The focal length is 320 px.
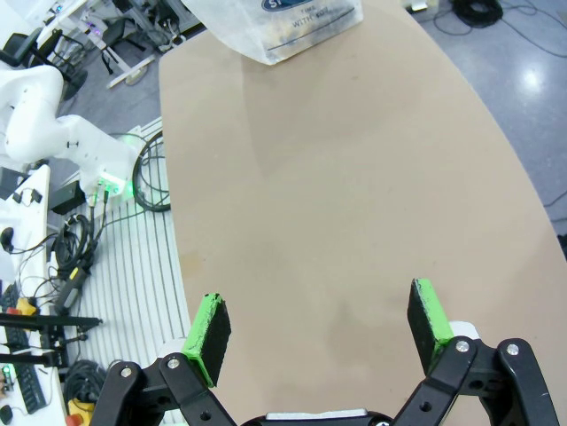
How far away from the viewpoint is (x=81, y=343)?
709mm

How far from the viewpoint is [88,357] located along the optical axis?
0.693m
